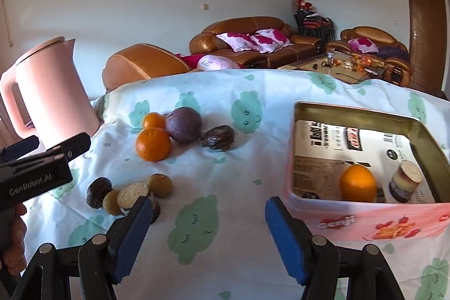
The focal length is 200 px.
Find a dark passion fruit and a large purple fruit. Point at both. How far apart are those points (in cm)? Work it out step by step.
Dark passion fruit: at (217, 138), depth ≈ 23.4 cm
Large purple fruit: at (183, 125), depth ≈ 24.5 cm
Difference across the image ≈ 4.5 cm
Depth difference = 24.5 − 23.4 = 1.1 cm
Straight-line distance = √(difference across the image² + depth difference²) = √(4.5² + 1.1²) = 4.6 cm
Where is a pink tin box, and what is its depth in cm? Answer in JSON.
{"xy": [368, 222], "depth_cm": 10.3}
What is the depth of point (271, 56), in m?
2.094
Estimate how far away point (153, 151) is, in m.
0.238
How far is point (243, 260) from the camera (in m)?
0.132
